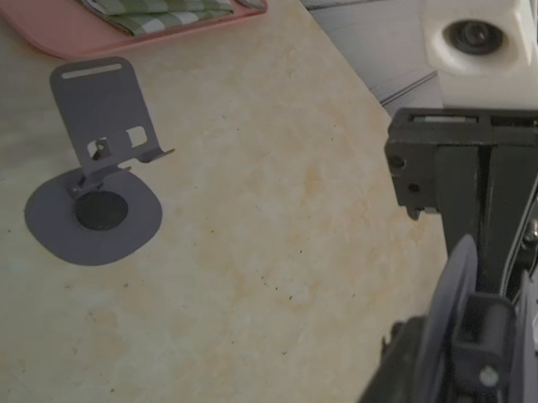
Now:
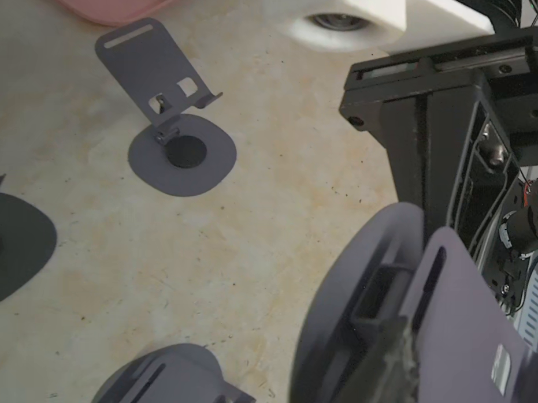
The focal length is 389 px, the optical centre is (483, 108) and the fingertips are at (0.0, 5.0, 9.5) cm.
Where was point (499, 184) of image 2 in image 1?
[528, 262]
